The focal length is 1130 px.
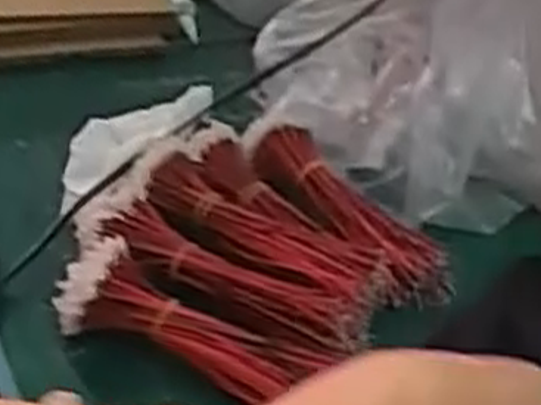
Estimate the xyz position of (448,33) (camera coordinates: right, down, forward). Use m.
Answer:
(0.104, -0.099, 0.665)

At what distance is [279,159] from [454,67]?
11.8 cm

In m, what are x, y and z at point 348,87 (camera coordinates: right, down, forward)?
(0.047, -0.069, 0.679)

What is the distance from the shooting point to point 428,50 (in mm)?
680

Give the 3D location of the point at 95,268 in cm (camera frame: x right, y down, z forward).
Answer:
(-8.1, 3.1, 51.8)

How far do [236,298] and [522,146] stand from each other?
8.09 inches

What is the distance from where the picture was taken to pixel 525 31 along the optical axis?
64.0cm

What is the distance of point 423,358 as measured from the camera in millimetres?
381

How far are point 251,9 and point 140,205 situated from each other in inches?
12.81

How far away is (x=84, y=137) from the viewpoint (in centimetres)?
67.9

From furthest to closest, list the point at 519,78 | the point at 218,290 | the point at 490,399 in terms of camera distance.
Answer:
the point at 519,78 → the point at 218,290 → the point at 490,399

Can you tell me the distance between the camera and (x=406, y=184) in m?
0.638

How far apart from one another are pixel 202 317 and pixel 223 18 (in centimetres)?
40.8

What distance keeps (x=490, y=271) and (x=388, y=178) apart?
0.287ft

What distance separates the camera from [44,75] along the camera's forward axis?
0.697 metres

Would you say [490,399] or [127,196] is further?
[127,196]

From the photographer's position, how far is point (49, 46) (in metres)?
0.689

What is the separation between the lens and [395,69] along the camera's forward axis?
700 millimetres

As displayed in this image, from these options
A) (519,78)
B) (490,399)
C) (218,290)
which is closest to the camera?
(490,399)

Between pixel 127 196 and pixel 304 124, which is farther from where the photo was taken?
pixel 304 124

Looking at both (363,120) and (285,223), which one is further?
(363,120)

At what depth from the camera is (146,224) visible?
23.14 inches

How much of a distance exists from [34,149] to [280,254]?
0.182 meters
